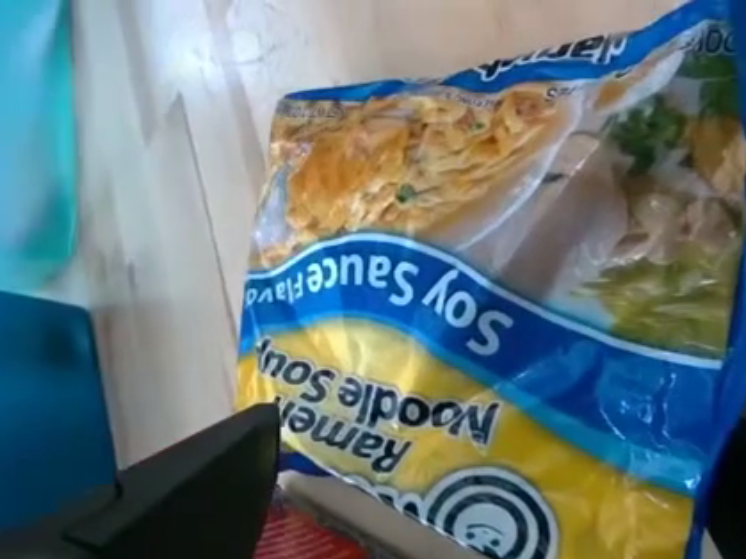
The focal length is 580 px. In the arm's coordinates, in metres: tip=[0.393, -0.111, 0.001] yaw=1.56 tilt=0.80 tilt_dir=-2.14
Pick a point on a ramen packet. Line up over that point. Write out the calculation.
Ramen packet: pixel (508, 321)
Spot straight below the gripper: (485, 427)
Offset right in the image: about 0.015 m
Offset up in the image: about 0.018 m
Image right, in the arm's axes = (cos(yaw), sin(yaw)) = (cos(1.56), sin(1.56)) = (0.011, 1.000)
Image up, in the arm's axes = (-sin(yaw), cos(yaw)) = (-1.000, 0.011)
Move = offset right * image right + offset up * image up = 0.015 * (0.011, 1.000) + 0.018 * (-1.000, 0.011) = (-0.018, 0.015) m
New position = tip + move = (0.393, -0.111) + (-0.018, 0.015) = (0.375, -0.096) m
Length of the move = sqrt((-0.018)^2 + 0.015^2) = 0.023 m
Lined up before moving (within 0.02 m)? 0.023 >= 0.02, so no
